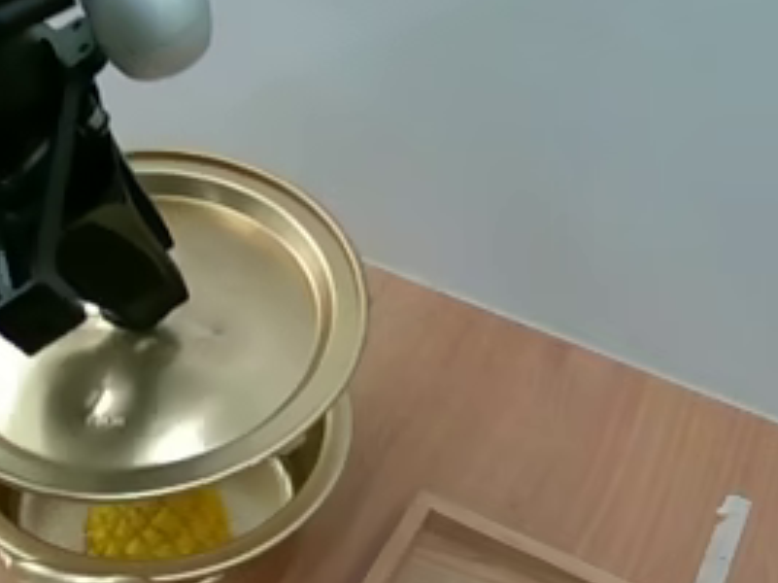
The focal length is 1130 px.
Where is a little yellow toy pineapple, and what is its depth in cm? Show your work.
Position in the image: (185, 523)
Endpoints: (87, 539), (225, 517)
Apparent span = √((225 − 87)² + (539 − 517)²) = 140 px
Actual span ≈ 5.6 cm
Distance from the camera = focal length × actual span / apparent span = 1130 × 5.6 / 140 = 45.2 cm
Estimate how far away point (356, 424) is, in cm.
55.5
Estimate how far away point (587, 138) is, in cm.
51.4
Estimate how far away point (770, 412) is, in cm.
57.2
